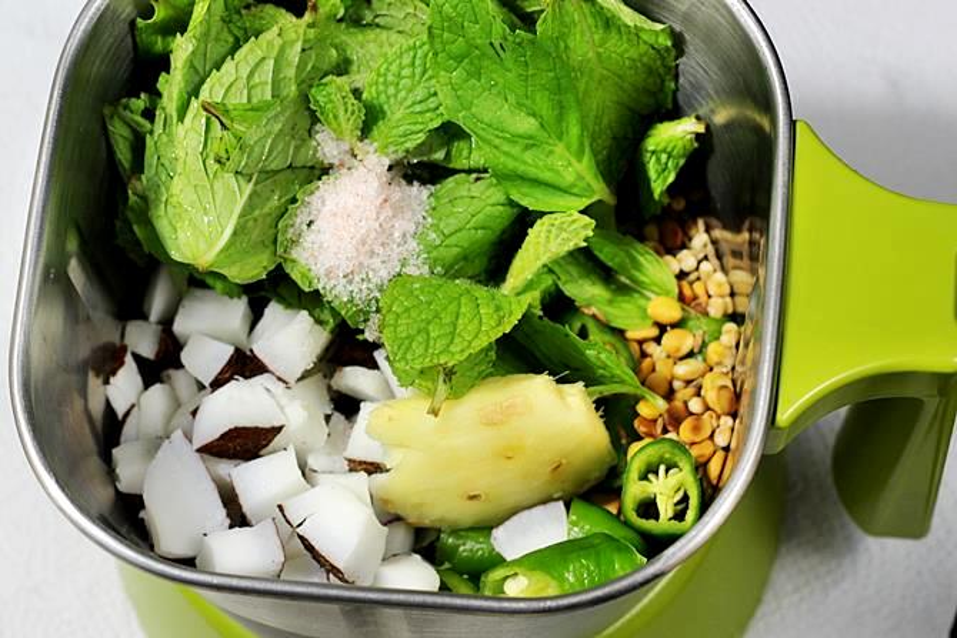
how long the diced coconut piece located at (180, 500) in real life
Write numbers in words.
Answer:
Two centimetres.
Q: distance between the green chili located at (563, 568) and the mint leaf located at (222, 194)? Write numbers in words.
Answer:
Eight centimetres.
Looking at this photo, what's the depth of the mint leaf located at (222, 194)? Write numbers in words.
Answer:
Thirty-four centimetres.
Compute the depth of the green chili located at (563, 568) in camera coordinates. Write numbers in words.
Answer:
Thirty-three centimetres.
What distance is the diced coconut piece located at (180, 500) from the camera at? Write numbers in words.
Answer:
Thirty-four centimetres.
